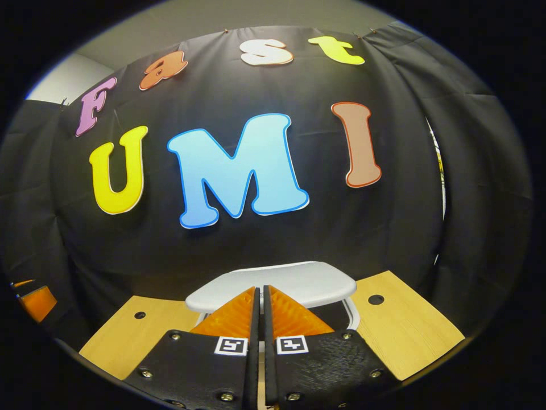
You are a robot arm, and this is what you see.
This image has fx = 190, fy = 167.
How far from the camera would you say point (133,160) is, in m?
Depth: 0.430 metres.
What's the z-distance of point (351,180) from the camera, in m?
0.492 metres or so.
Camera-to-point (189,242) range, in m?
The camera is 0.482 metres from point (189,242).
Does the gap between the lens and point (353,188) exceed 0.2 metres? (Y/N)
Y
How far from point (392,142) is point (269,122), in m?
About 0.410 metres apart.
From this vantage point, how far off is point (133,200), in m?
That's 0.442 metres.
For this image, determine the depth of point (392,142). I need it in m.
Looks like 0.483 metres.
